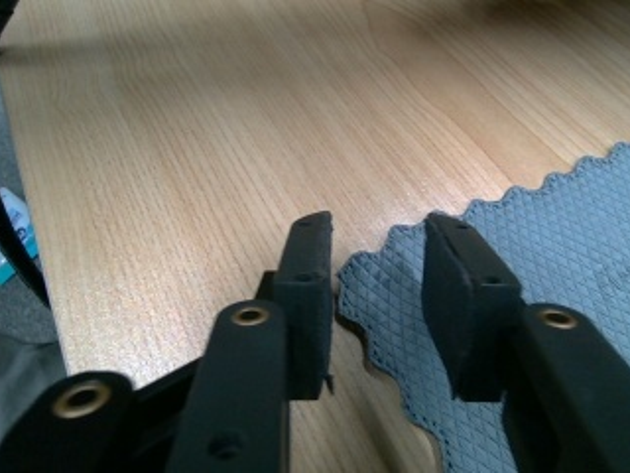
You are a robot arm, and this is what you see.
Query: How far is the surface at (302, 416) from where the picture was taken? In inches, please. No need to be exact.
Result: Approximately 4 inches.
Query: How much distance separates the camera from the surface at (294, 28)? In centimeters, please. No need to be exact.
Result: 17 centimeters, roughly.
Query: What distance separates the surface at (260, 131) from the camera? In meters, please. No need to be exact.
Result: Approximately 0.14 meters.
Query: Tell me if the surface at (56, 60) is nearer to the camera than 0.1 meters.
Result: no
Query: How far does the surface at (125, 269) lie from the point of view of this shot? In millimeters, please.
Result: Looks like 117 millimeters.
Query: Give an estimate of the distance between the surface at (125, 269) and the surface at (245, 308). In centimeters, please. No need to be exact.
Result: About 6 centimeters, straight-line.
